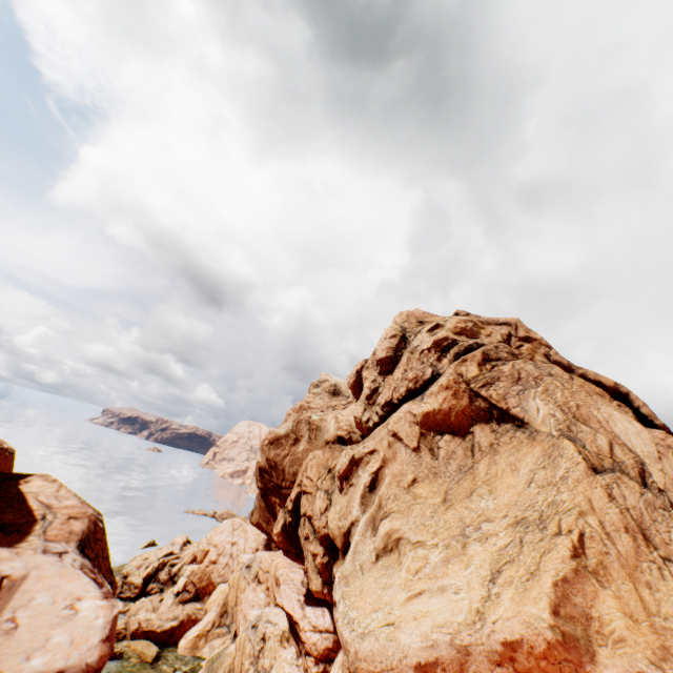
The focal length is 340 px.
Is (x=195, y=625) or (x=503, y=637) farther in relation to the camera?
(x=195, y=625)

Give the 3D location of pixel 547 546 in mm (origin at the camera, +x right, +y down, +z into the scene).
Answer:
(8694, 8650, 13875)

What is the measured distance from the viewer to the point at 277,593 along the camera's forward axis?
2809cm

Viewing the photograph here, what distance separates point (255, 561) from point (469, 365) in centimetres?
3291

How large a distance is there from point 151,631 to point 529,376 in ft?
140

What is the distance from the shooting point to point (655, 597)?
1319 centimetres

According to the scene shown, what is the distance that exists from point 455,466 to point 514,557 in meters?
5.79

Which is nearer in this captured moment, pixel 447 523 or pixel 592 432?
pixel 447 523

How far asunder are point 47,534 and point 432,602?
825 inches

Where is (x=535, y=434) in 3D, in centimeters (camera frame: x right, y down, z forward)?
(1175, 580, 1984)

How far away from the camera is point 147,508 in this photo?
3103 inches

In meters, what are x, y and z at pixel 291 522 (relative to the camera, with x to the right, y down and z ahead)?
(-3.23, 13.41, 24.31)

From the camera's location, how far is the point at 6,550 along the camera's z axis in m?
16.7

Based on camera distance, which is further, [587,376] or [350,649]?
[587,376]

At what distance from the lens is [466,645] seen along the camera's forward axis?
11.8 meters

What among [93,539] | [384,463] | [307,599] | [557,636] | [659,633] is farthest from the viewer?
[307,599]

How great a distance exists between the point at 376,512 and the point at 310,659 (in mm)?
12710

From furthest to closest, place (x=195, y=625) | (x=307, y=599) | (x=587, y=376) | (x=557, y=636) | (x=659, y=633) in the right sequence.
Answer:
(x=195, y=625) > (x=587, y=376) > (x=307, y=599) > (x=659, y=633) > (x=557, y=636)

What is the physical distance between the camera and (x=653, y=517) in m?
16.0

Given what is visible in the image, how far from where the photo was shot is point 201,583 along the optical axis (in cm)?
3947

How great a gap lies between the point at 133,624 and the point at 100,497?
55.7 m

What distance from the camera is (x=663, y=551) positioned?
49.1 ft

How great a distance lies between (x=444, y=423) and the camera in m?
21.1
